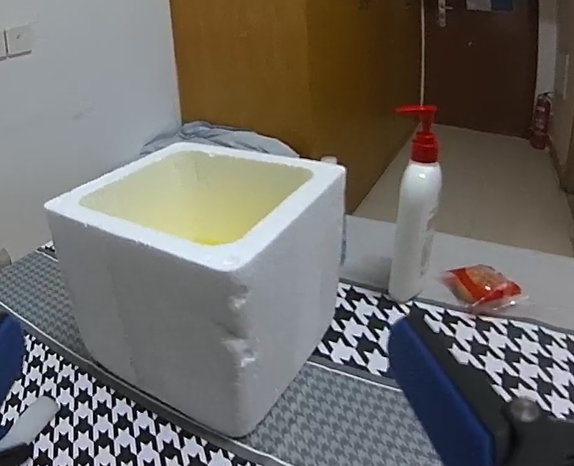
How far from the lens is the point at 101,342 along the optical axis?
0.329 metres

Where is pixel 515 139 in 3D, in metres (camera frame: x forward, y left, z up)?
(3.322, -1.978, 0.722)

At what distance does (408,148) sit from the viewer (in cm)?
310.7

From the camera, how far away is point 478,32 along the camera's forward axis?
312.4cm

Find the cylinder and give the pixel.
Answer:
[29, 423]

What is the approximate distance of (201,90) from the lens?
5.366 ft

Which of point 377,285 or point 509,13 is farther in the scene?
point 509,13

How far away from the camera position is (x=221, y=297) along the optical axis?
23.4 cm

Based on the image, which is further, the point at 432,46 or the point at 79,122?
the point at 432,46

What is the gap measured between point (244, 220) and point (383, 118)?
226.6 centimetres

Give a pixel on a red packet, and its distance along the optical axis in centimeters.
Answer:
(481, 285), 42.6 centimeters

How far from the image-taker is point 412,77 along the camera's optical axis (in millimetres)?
3164

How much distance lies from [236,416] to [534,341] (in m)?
0.294

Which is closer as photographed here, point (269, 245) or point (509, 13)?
point (269, 245)

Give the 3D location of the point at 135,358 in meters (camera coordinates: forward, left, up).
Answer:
(0.311, 0.111, -0.098)

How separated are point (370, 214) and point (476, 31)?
6.975 ft

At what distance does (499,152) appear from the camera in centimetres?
304.7

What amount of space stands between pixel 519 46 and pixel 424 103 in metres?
1.018

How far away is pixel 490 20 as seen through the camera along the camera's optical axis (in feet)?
9.925
